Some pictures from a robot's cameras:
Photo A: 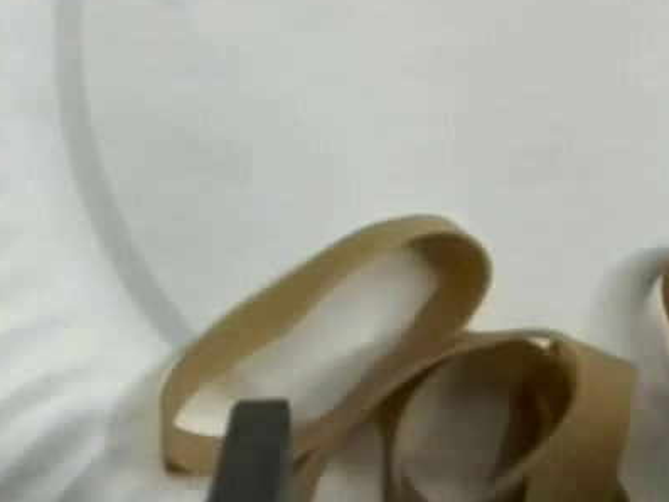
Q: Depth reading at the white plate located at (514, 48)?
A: 18.7cm
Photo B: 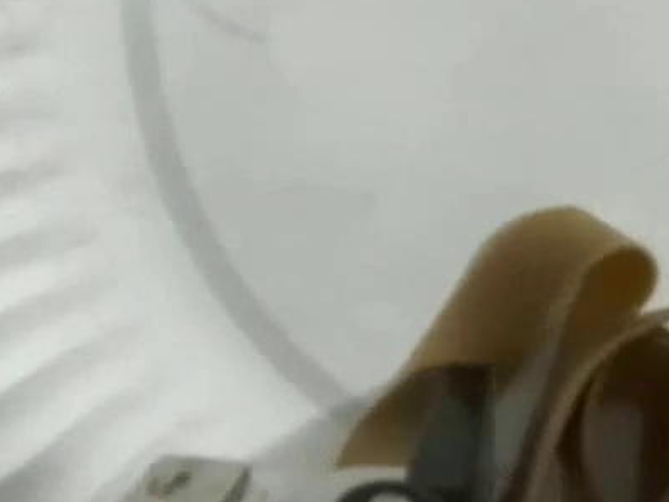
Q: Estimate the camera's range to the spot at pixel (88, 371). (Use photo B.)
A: 16.0cm
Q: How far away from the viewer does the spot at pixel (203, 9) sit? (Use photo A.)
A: 17.9cm
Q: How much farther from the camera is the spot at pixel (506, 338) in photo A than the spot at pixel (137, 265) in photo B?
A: 3.1cm
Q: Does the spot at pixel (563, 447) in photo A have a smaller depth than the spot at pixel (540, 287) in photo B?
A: no
